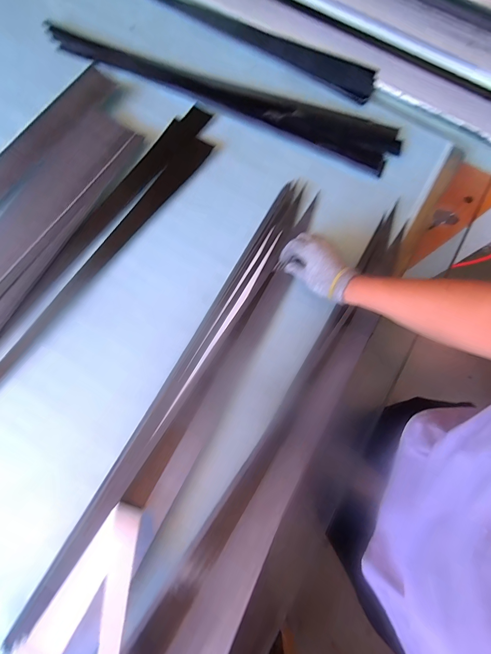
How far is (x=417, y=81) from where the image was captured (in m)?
0.670

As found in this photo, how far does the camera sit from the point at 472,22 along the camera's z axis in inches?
20.08

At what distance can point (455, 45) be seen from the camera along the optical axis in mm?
557

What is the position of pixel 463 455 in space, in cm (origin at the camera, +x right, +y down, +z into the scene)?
(21.1, 12.5, 30.2)

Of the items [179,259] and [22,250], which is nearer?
[179,259]

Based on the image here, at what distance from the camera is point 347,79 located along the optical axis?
65.3cm

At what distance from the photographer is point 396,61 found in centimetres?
66.2

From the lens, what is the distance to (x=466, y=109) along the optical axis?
2.105ft

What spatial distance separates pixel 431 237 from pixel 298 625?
4.829ft

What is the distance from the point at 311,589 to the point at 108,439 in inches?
49.82

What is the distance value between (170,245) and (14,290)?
1.169 feet

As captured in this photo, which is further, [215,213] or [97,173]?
[97,173]

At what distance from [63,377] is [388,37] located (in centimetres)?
87.8

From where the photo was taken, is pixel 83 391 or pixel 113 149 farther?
pixel 113 149

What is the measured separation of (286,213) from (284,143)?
15.4 cm

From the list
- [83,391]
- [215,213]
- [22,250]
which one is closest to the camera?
[83,391]

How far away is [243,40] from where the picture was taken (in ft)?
2.200

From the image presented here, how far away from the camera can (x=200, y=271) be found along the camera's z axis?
56.9 cm

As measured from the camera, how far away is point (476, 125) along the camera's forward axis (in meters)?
0.644

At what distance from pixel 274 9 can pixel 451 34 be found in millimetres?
369

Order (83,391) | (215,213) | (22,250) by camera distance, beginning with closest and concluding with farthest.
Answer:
(83,391) → (215,213) → (22,250)

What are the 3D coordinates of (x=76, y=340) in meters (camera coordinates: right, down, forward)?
(-0.291, 0.024, 0.538)

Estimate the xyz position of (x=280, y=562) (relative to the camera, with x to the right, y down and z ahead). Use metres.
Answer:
(0.145, 0.976, 1.296)
